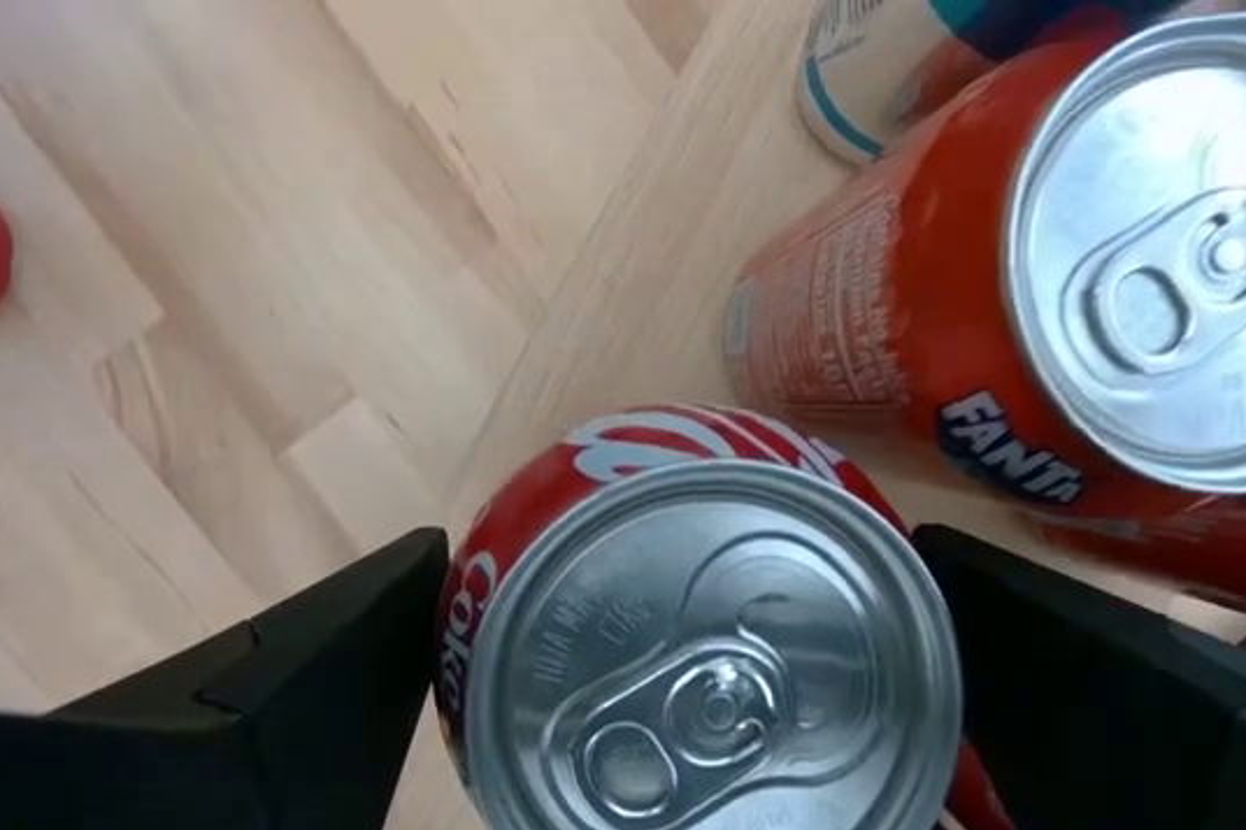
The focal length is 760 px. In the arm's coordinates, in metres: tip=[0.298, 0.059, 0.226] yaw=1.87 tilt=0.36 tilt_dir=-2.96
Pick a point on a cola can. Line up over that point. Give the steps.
Cola can: pixel (682, 640)
Spot straight below the gripper: (688, 551)
Gap right in the picture ≈ -0.004 m
Gap up in the picture ≈ -0.004 m
Picture right, in the arm's axes = (cos(yaw), sin(yaw)) = (cos(1.87), sin(1.87)) = (-0.295, 0.956)
Picture up, in the arm's axes = (-sin(yaw), cos(yaw)) = (-0.956, -0.295)
Move = gap right × picture right + gap up × picture up = -0.004 × (-0.295, 0.956) + (-0.004) × (-0.956, -0.295) = (0.005, -0.003) m
Target = tip + move = (0.298, 0.059) + (0.005, -0.003) = (0.303, 0.056) m
Length of the move = √(0.005² + (-0.003)²) = 0.006 m
Lined up already (within 0.02 m)? 0.006 < 0.02, so yes
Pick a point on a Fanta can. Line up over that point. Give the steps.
Fanta can: pixel (1042, 305)
Spot straight below the gripper: (688, 551)
Gap right in the picture ≈ 0.037 m
Gap up in the picture ≈ 0.032 m
Picture right, in the arm's axes = (cos(yaw), sin(yaw)) = (cos(1.87), sin(1.87)) = (-0.295, 0.956)
Picture up, in the arm's axes = (-sin(yaw), cos(yaw)) = (-0.956, -0.295)
Move = gap right × picture right + gap up × picture up = 0.037 × (-0.295, 0.956) + 0.032 × (-0.956, -0.295) = (-0.042, 0.026) m
Target = tip + move = (0.298, 0.059) + (-0.042, 0.026) = (0.256, 0.085) m
Length of the move = √((-0.042)² + 0.026²) = 0.049 m
Lined up already (within 0.02 m)? 0.049 ≥ 0.02, so no
